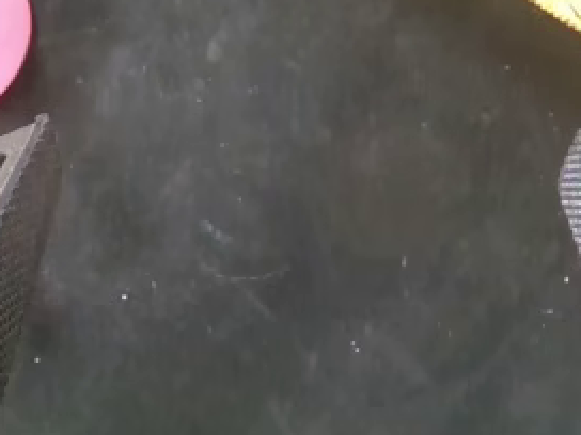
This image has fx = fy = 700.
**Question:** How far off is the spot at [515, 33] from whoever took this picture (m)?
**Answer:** 0.257 meters

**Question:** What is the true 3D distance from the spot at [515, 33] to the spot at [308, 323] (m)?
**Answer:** 0.132 meters

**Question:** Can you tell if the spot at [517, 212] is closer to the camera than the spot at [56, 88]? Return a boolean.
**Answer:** true

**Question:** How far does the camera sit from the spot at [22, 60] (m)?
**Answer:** 0.301 meters

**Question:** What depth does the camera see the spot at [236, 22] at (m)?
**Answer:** 0.281 meters

